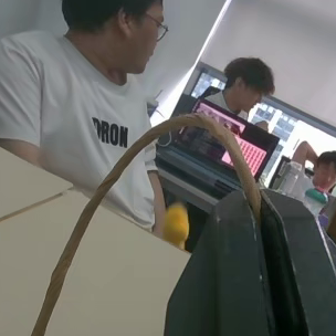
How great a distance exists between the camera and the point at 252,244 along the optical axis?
0.220 ft

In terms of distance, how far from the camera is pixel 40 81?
0.98 metres

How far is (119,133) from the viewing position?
43.44 inches

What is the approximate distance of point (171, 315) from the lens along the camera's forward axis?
0.235ft

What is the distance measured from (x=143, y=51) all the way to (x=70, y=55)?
6.84 inches

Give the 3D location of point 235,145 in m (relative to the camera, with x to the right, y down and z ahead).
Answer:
(0.016, -0.005, 0.105)

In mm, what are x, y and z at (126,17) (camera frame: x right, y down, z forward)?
(-95, -348, 1023)

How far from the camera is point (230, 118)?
5.222 feet

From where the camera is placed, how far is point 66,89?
1.01 m

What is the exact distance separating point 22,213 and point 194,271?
0.53 meters

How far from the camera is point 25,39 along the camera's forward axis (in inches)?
39.87

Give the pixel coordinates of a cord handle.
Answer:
[89, 213]

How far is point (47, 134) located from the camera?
990 millimetres

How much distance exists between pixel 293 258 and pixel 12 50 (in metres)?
1.02
